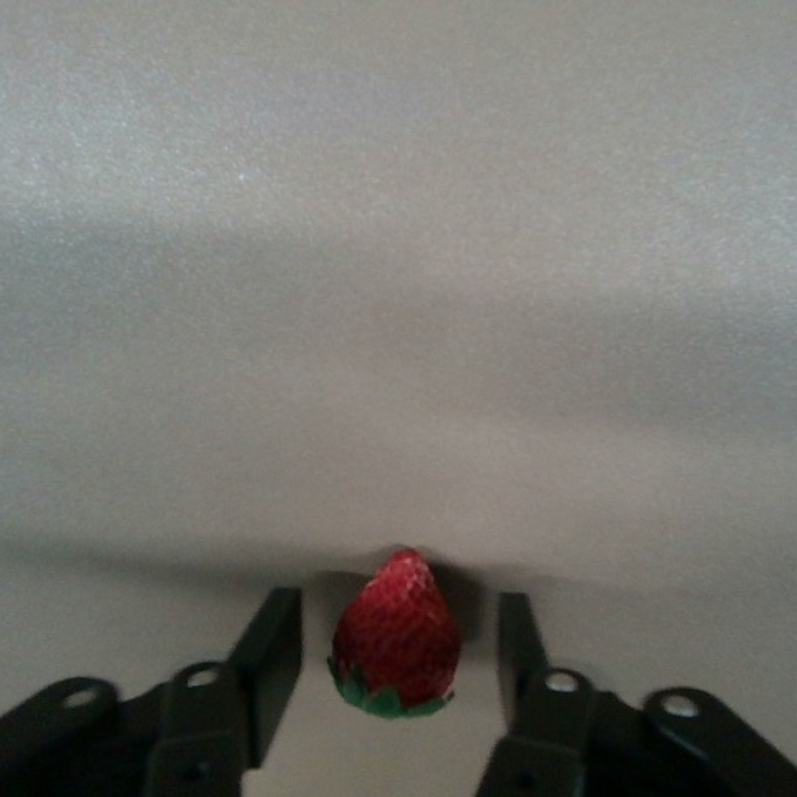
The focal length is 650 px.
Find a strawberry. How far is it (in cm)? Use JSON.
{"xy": [397, 643], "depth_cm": 14.0}
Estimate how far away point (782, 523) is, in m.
0.155
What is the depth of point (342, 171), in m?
0.140
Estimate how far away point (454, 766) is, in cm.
17.2
